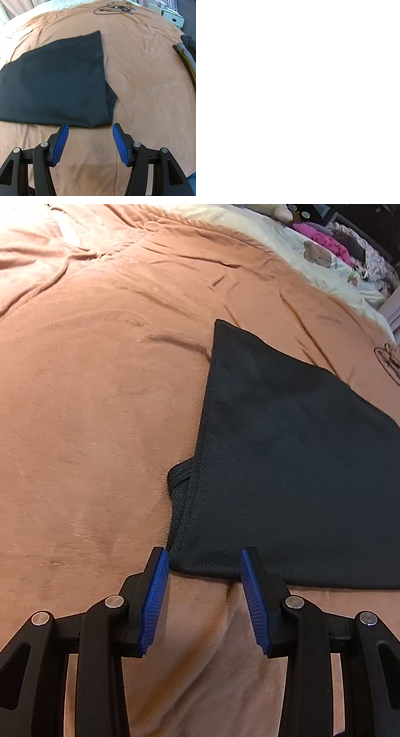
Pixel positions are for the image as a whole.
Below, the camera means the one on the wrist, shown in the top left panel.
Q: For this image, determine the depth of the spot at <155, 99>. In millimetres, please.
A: 167 mm
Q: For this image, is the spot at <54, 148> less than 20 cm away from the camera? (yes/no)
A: yes
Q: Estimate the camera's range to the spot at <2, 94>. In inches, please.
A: 7.7 in
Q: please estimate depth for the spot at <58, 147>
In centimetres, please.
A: 7.5 cm
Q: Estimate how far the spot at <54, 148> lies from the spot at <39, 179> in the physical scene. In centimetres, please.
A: 3.3 cm
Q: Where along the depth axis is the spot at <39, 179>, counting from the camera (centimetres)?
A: 3.6 cm
